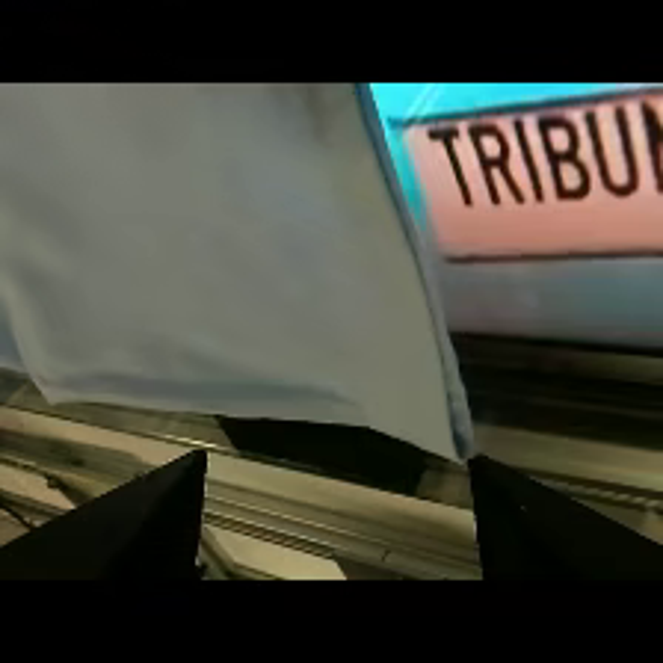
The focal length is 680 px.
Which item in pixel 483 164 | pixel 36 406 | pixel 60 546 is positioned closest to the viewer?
pixel 60 546

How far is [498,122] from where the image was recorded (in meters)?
0.207

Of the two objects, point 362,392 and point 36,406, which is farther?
point 36,406

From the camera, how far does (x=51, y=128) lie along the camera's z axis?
287mm

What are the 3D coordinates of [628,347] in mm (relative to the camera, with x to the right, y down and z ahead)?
(123, -8, 247)

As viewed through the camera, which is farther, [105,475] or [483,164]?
[105,475]

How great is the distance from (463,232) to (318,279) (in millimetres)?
67

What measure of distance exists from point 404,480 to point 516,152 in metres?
0.172

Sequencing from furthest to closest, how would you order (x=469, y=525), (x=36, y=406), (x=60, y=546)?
(x=36, y=406), (x=469, y=525), (x=60, y=546)

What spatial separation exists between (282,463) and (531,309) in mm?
160

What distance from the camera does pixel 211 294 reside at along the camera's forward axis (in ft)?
1.060

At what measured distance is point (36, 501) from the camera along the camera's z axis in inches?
23.00

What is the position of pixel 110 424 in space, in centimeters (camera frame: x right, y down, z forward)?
(-11.4, 3.6, 43.3)

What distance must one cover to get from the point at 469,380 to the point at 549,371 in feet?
0.115

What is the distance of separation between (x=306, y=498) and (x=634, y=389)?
182 mm

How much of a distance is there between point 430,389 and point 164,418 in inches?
6.90

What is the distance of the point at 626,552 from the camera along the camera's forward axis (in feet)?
0.356

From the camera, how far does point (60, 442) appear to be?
0.480 metres

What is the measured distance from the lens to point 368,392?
32.5 centimetres

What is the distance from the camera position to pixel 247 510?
42.1cm

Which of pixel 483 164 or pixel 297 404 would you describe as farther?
pixel 297 404

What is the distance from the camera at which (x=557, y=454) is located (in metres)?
0.290

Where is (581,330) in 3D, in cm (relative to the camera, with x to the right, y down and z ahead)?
(10.7, -1.4, 25.0)
